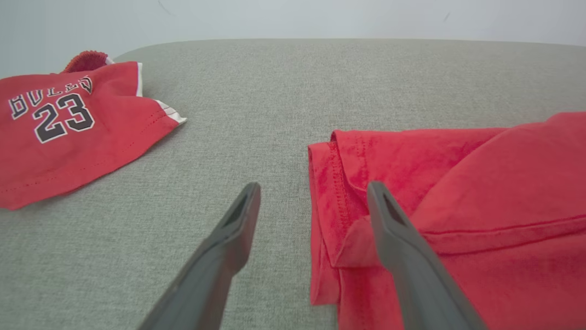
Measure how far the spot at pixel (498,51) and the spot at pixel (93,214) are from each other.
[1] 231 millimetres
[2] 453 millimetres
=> [2] 453 millimetres
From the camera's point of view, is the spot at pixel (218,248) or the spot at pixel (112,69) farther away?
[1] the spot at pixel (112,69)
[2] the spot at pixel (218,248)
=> [1] the spot at pixel (112,69)
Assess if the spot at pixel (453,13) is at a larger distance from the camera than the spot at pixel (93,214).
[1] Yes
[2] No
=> [1] Yes
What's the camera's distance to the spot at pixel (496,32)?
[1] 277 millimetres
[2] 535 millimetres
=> [2] 535 millimetres
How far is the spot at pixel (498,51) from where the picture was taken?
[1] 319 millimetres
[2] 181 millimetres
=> [1] 319 millimetres
